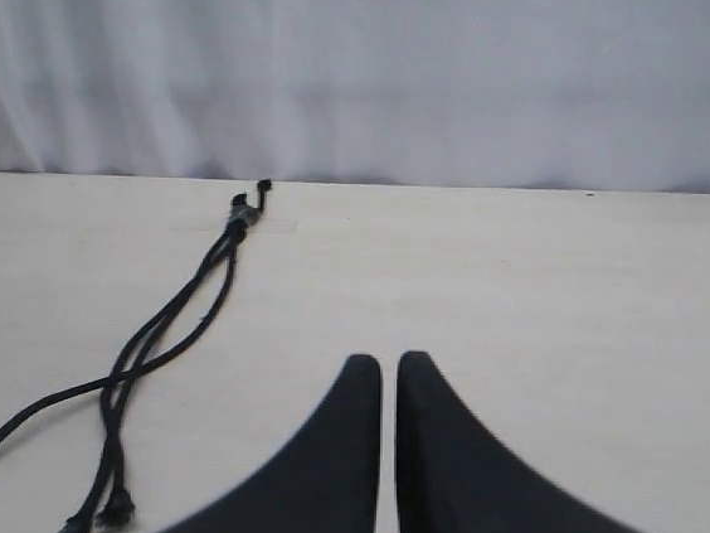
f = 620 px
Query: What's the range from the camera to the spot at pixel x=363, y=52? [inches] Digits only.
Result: 26
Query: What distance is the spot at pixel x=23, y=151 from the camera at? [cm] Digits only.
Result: 81
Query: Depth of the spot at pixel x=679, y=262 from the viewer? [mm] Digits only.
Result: 587
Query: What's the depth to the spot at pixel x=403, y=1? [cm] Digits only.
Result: 63
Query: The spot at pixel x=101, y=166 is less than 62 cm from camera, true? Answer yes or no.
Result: no
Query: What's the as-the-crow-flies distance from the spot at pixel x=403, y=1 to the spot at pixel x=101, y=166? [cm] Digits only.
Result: 44
